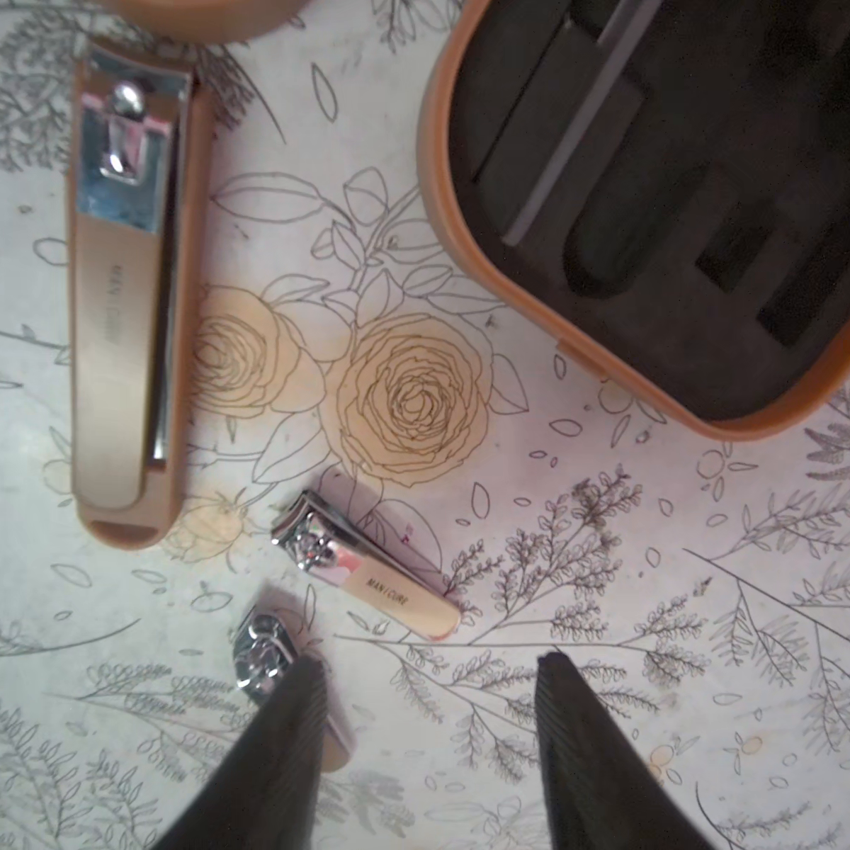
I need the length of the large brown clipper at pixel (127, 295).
0.088 m
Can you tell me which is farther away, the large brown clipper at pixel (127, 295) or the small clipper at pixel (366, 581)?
The small clipper
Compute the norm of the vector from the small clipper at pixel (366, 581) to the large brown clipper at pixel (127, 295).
0.075 m
